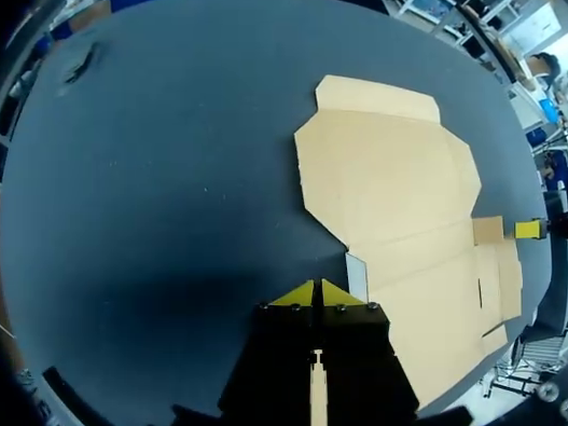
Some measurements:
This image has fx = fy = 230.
distance camera pixel (x=177, y=362)
[m] Just the number. 0.144
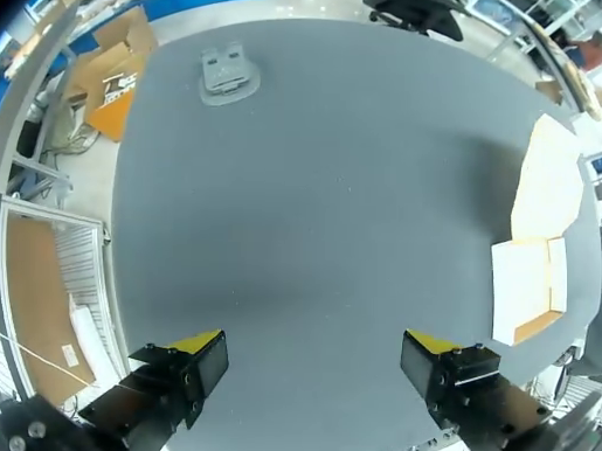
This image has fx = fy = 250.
distance camera the stand at (x=229, y=73)
[m] Just the number. 0.267
